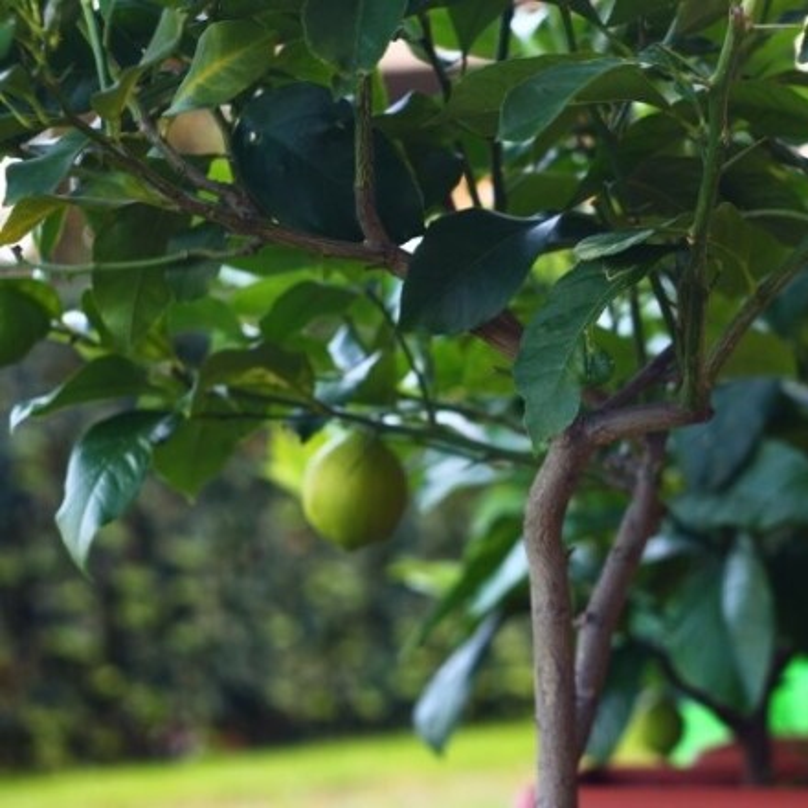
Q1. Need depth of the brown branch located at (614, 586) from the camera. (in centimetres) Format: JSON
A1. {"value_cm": 122.2}

